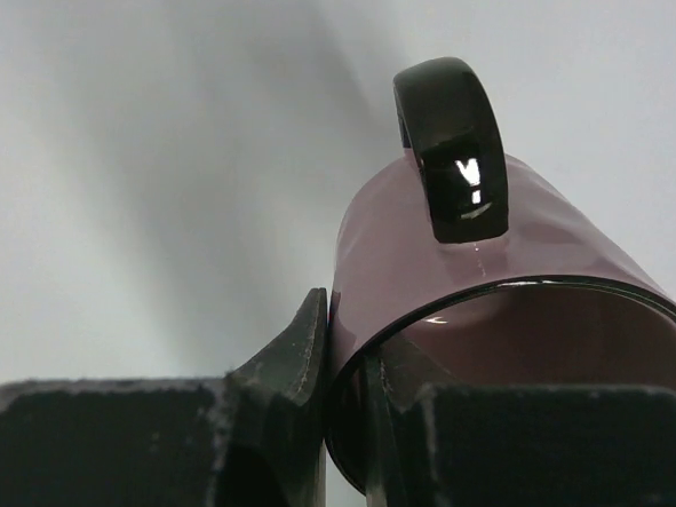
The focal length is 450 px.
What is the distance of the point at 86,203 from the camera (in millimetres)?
283

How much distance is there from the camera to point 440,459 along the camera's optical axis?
3.6 cm

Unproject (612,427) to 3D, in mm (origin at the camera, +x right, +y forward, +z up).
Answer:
(20, 32, -13)

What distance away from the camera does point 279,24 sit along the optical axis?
24.6cm

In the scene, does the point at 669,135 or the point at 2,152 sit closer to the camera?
the point at 669,135

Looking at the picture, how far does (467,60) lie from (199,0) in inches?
5.95

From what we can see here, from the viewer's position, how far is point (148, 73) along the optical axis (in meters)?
0.259

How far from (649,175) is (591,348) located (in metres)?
0.162

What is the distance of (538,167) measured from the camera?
25.3cm

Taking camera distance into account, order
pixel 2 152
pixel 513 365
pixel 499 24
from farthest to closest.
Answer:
1. pixel 2 152
2. pixel 499 24
3. pixel 513 365

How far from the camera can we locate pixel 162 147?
10.59 inches

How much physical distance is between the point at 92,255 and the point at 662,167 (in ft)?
1.145

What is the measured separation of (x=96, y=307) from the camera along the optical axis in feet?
0.988

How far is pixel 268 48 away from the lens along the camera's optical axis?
249mm

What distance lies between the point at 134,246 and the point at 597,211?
283mm

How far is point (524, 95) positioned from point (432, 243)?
0.588 ft

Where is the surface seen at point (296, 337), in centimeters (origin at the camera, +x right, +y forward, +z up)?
(-1.0, 10.4, -1.9)

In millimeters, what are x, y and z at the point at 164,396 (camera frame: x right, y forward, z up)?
(-13, 35, -11)

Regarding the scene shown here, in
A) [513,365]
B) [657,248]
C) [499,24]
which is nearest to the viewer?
[513,365]

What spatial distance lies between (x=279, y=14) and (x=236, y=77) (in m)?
0.042

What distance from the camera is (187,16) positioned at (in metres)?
0.249

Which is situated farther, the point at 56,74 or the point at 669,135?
the point at 56,74

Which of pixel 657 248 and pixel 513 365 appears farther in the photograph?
pixel 657 248
